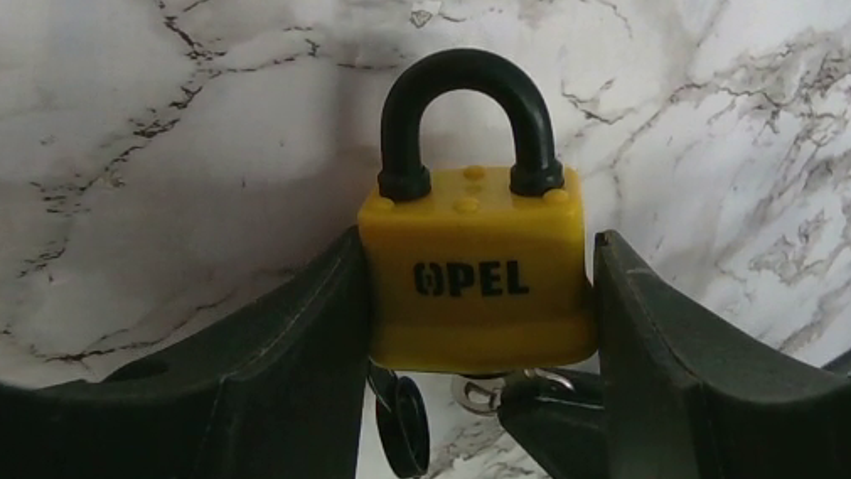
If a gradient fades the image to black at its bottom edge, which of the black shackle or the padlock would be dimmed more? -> the padlock
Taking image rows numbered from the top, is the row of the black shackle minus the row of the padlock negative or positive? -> negative
